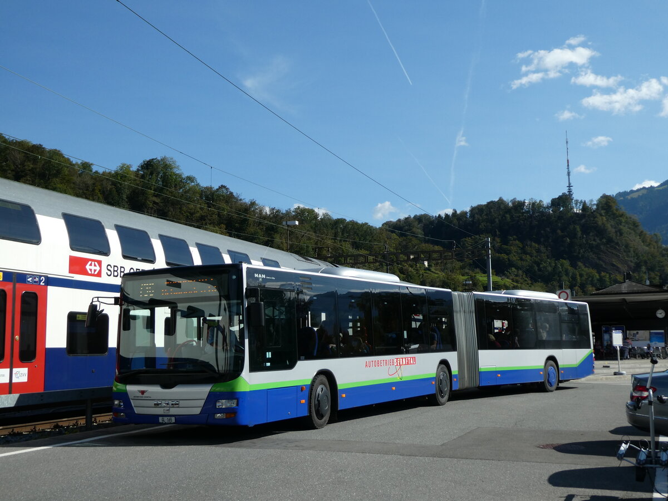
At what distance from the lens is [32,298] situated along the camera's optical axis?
12719 millimetres

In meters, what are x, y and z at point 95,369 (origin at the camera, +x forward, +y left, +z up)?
(14.11, 4.82, -2.41)

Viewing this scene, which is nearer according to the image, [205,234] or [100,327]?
[100,327]

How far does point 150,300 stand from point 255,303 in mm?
1927

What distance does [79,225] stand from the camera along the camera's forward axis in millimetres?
14172

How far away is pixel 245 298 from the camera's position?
10.8m

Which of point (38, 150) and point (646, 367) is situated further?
point (38, 150)

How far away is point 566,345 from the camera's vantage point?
22.5 meters

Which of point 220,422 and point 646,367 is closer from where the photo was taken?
point 220,422

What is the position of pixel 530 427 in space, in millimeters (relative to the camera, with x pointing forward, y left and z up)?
(12070, -3401, -3064)

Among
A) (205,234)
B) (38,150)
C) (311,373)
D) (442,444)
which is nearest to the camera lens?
(442,444)

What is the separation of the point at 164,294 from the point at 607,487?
701 cm

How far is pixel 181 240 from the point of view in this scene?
17.6 m

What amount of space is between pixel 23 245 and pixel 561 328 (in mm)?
16339

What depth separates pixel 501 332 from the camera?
20.0 meters

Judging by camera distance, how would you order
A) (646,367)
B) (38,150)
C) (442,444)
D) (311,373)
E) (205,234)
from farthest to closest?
(38,150), (646,367), (205,234), (311,373), (442,444)

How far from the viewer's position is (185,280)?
36.2 feet

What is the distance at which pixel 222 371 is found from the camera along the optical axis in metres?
10.4

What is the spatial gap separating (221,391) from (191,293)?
164cm

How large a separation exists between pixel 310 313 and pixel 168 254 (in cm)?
576

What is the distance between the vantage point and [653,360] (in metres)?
7.34

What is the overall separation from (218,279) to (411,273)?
67.0 metres

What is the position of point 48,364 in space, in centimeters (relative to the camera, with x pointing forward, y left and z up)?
(1295, 530, -211)
